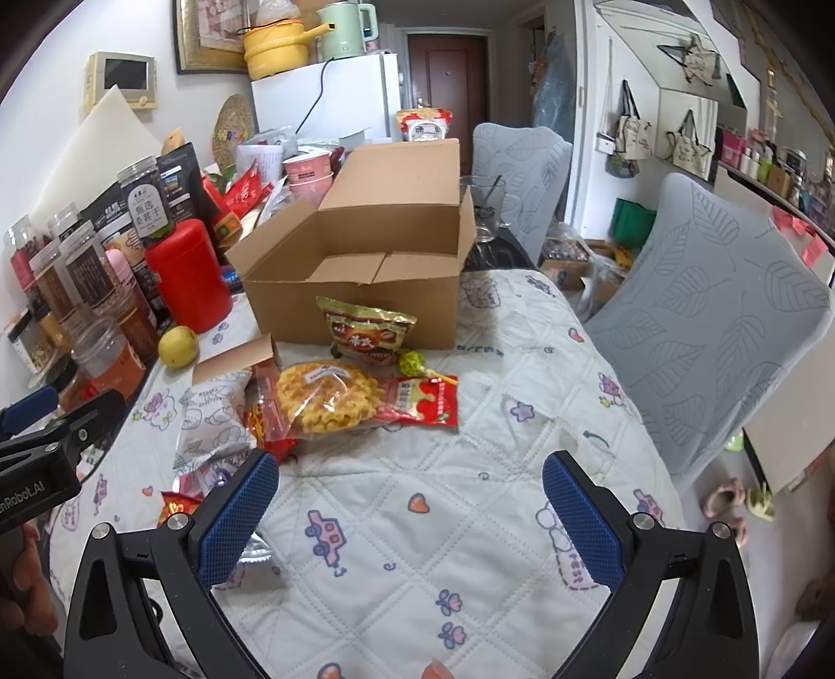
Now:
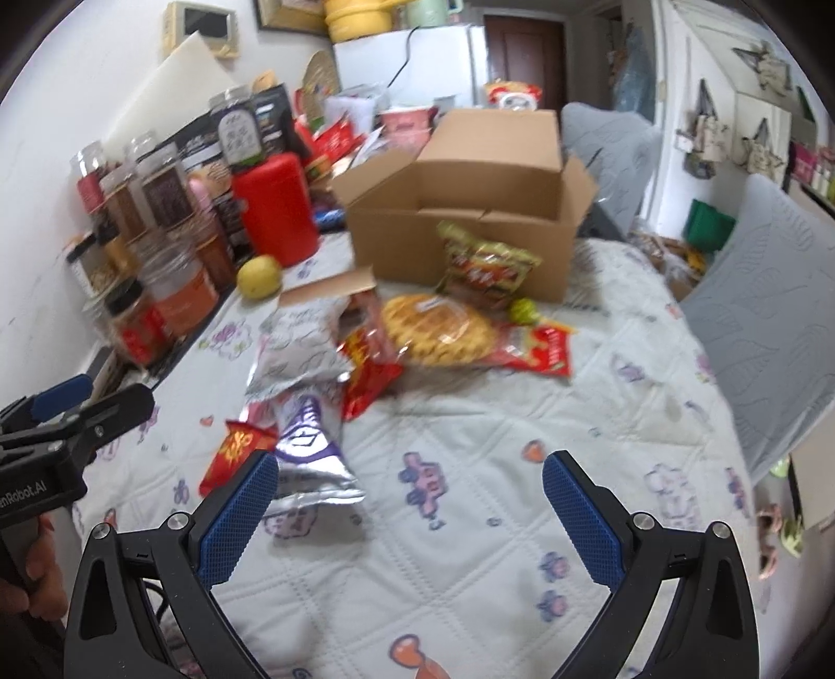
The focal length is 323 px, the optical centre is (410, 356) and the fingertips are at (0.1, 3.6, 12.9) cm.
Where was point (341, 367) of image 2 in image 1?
[245, 440]
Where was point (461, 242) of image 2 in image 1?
[338, 312]
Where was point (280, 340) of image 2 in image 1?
[193, 420]
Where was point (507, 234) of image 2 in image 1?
[390, 292]
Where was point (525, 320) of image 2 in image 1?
[413, 373]
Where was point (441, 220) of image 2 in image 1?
[320, 291]
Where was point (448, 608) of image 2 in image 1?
[361, 641]
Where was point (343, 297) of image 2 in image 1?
[245, 370]
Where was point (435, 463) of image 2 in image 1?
[334, 519]
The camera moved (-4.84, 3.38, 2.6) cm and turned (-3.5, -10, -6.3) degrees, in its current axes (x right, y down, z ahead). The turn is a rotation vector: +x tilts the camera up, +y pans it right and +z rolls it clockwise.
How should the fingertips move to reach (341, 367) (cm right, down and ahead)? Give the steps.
Same point in image 1: (245, 440)
Lens distortion: too large to triangulate
Depth by eye ~ 23.5 cm
Right of the camera = (x - centre x) * depth / focal length = (341 - 410) * 23.5 / 323 = -5.0 cm
Down from the camera = (y - centre y) * depth / focal length = (367 - 356) * 23.5 / 323 = 0.8 cm
From the fingertips = (right, down, depth) - fingertips = (-5.0, 0.8, 23.5) - (0.1, 3.6, 12.9) = (-5.1, -2.8, 10.6) cm
Between the fingers? no
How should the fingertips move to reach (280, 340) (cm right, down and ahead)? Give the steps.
Same point in image 1: (193, 420)
Lens distortion: too large to triangulate
Depth by eye ~ 22.9 cm
Right of the camera ~ -9.8 cm
Down from the camera ~ -1.2 cm
From the fingertips = (right, down, depth) - fingertips = (-9.8, -1.2, 22.9) - (0.1, 3.6, 12.9) = (-9.9, -4.8, 10.0) cm
Between the fingers? no
